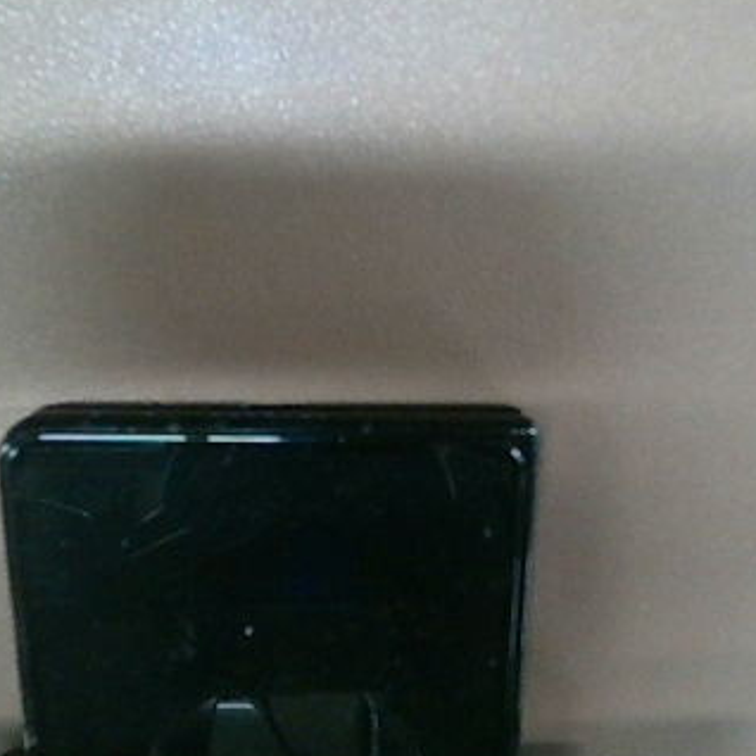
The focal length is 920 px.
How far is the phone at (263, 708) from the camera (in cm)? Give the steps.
Actual size ~ 6.8 cm
Edges: (24, 708), (517, 708)
Apparent size = 517 - 24 = 493 px
Distance from the camera = focal length * actual size / apparent size = 920 * 6.8 / 493 = 12.7 cm
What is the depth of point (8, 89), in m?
0.113
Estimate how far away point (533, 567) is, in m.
0.137
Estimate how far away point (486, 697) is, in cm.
12.8
